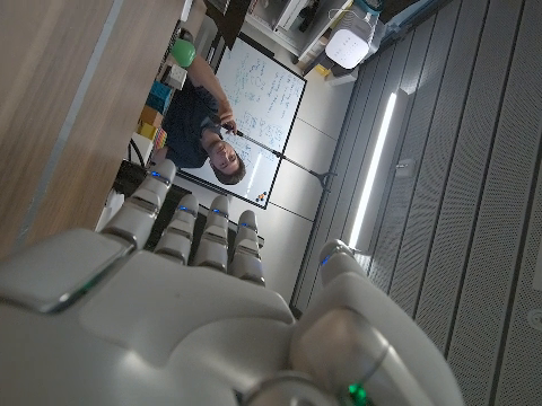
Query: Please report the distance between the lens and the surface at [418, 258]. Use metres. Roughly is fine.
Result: 1.55 m
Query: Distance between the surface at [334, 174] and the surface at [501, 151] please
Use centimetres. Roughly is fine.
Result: 137 cm
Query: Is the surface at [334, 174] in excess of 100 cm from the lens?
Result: yes
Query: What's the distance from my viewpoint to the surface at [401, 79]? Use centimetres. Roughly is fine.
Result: 225 cm
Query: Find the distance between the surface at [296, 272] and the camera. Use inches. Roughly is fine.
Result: 104 in
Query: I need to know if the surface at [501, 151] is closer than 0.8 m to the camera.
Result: no
